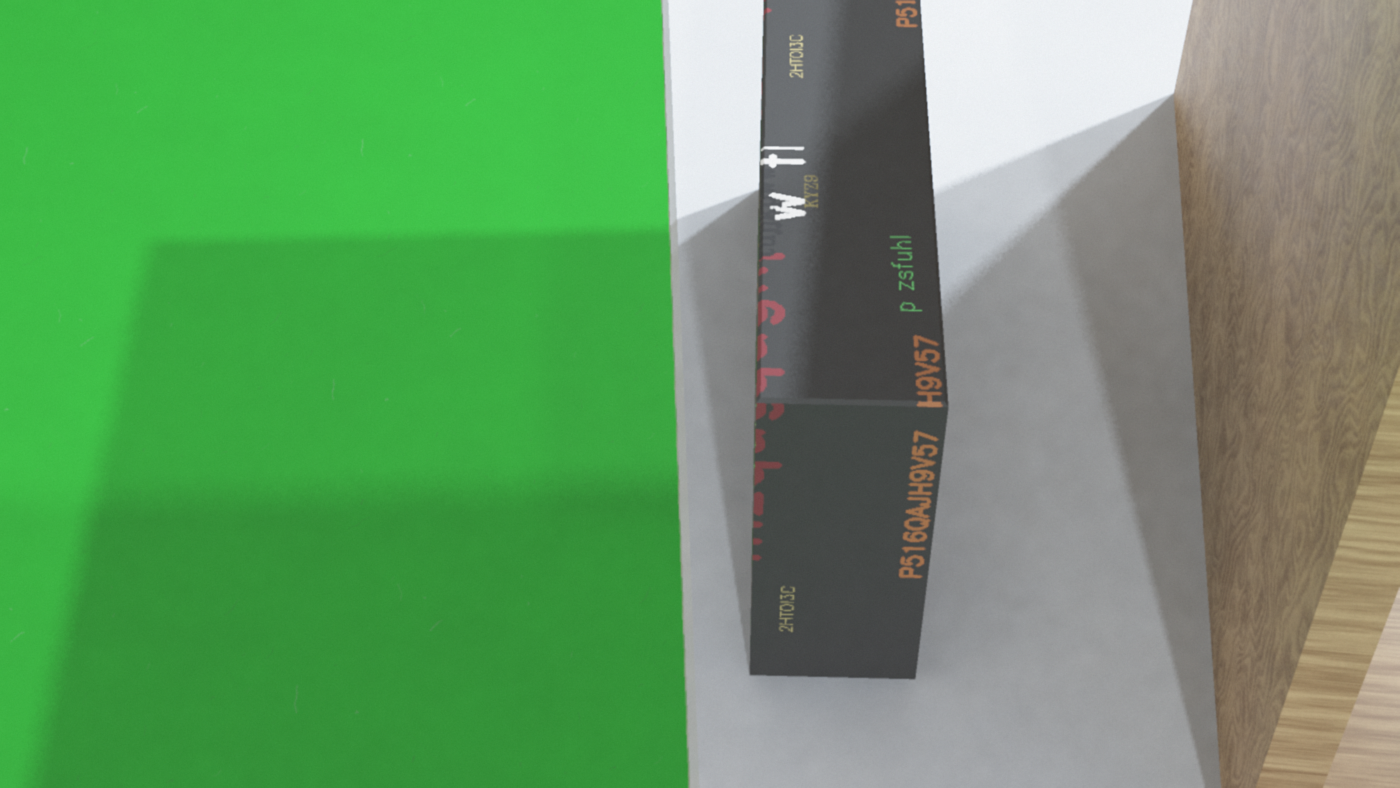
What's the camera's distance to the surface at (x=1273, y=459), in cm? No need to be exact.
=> 43 centimeters
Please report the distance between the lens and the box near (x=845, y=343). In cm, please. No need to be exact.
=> 43 centimeters
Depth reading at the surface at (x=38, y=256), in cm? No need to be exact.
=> 151 centimeters
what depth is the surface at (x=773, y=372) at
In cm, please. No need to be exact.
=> 42 centimeters
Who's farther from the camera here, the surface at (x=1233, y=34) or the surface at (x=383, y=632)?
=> the surface at (x=383, y=632)
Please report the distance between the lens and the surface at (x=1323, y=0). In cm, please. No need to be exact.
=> 42 centimeters
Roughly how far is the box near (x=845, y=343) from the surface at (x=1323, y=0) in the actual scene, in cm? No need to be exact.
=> 12 centimeters
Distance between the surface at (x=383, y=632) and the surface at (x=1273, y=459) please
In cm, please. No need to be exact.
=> 91 centimeters
